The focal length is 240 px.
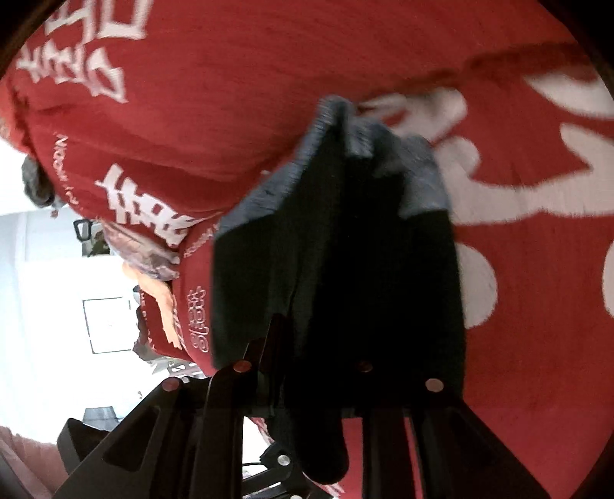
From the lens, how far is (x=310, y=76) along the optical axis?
0.122 meters

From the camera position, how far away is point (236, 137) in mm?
210

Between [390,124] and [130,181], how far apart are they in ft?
1.418

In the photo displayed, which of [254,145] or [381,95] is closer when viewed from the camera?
[381,95]

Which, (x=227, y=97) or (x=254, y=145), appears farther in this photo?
(x=254, y=145)

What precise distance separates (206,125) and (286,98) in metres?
0.089

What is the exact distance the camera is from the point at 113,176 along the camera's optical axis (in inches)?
12.96

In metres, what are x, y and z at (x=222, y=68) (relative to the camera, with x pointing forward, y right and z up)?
(0.117, -0.055, 0.134)

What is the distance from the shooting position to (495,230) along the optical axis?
0.101m

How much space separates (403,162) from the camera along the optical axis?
0.402 feet

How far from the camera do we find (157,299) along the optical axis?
90.4 cm

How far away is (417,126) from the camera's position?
0.136m

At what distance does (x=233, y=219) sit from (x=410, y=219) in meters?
0.173

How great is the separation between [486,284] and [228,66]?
0.214 metres

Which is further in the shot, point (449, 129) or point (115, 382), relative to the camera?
point (115, 382)

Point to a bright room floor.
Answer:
(58, 269)

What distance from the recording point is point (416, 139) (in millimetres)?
120

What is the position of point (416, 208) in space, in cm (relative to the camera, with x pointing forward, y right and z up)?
(12.0, 6.5, 3.0)
